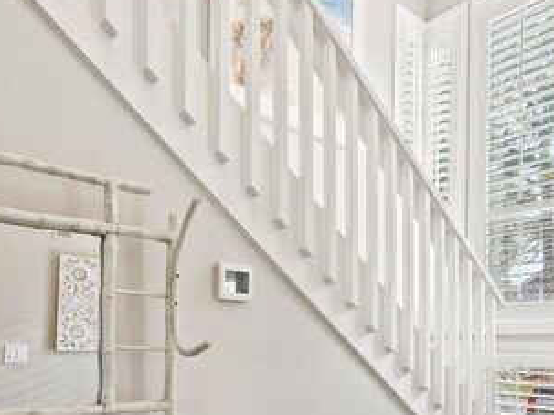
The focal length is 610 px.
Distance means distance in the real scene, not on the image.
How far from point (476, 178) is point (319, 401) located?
237 centimetres

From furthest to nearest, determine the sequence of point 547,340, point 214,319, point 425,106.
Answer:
point 425,106
point 547,340
point 214,319

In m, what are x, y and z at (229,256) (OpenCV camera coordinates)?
(-0.15, 0.16, 1.91)

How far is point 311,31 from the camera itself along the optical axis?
218 centimetres

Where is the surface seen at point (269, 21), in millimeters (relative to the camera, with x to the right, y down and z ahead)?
(-31, -991, 3343)

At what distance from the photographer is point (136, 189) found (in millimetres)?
1654

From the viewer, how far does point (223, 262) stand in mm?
1889

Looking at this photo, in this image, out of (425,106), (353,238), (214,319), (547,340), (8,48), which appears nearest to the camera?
(8,48)

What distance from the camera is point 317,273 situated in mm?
2142

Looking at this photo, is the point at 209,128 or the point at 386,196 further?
the point at 386,196

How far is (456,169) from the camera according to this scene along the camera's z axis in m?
4.12

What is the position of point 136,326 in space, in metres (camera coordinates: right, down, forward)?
(-0.39, 0.33, 1.69)

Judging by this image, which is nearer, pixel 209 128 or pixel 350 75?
pixel 209 128

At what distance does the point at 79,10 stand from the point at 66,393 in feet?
3.22

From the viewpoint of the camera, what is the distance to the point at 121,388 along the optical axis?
64.9 inches

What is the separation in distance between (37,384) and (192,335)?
471 mm

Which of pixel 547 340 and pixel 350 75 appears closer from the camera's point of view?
pixel 350 75

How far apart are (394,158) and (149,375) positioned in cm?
131

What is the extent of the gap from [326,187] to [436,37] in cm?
264

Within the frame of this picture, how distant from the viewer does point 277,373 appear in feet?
6.53

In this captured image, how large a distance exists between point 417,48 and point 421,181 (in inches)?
82.7

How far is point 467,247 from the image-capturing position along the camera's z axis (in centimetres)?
274

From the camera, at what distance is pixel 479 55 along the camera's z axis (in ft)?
13.3
